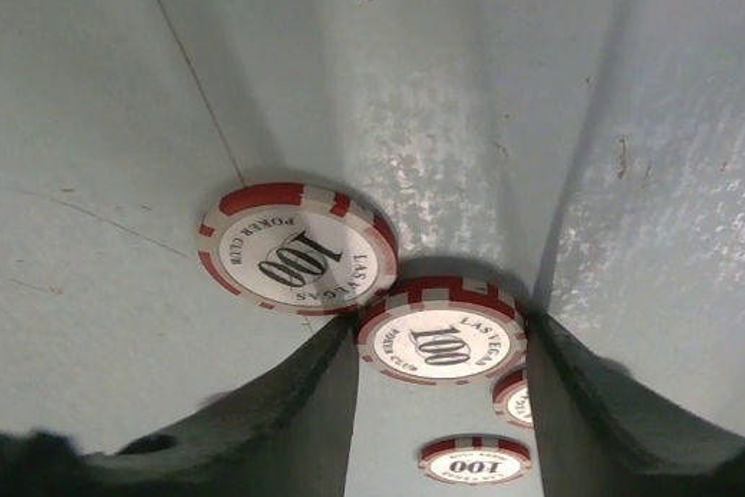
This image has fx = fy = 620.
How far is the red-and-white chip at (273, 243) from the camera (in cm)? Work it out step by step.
Physical span ≈ 3.9 cm
Opposite edges: (200, 229), (396, 267)
Apparent span = √((396 - 200)² + (267 - 229)²) = 200 px
Depth = focal length · physical span / apparent span = 620 · 3.9 / 200 = 12.1 cm
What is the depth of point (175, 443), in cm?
7.5
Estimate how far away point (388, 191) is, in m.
0.113
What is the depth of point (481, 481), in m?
0.232
